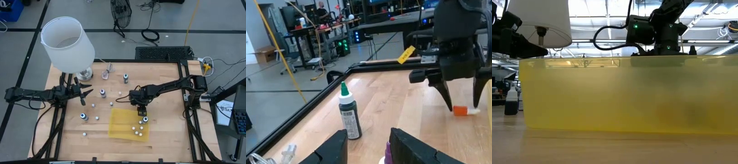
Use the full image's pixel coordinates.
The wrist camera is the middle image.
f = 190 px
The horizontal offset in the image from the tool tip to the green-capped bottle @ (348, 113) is 0.5 inches left.
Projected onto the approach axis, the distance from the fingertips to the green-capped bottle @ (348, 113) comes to 9.2 inches.
